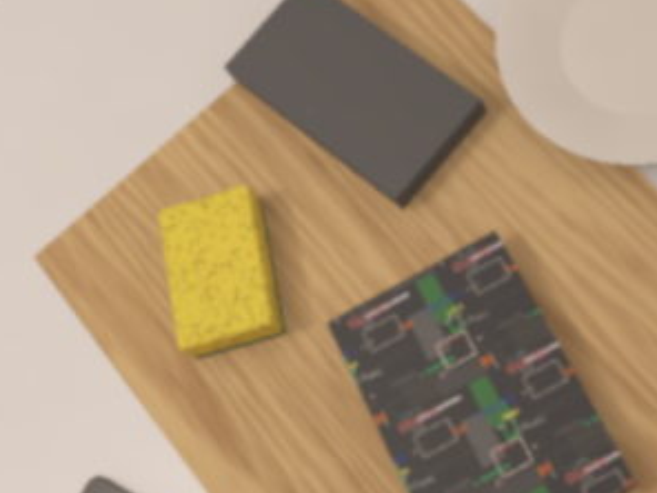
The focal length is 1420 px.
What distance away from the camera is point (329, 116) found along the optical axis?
98.9cm

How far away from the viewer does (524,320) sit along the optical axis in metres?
0.905

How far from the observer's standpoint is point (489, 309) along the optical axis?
0.915 meters

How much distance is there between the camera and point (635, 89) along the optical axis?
0.949 meters

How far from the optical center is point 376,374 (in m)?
0.923

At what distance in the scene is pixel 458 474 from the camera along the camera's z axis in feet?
2.907

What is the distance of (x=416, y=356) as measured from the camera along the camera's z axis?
91.9 cm

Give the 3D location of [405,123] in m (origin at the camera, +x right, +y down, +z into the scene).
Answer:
(0.053, -0.085, 0.970)

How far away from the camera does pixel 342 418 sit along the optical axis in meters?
0.939
